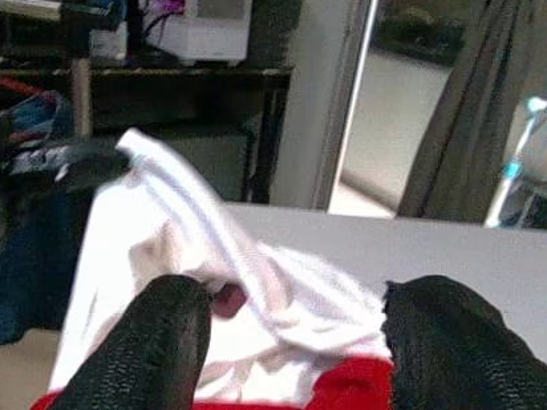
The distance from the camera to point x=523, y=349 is 2.9 inches.
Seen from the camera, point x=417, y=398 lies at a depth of 3.3 inches.
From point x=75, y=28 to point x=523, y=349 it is 24.2 inches.
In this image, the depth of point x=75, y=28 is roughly 23.3 inches.
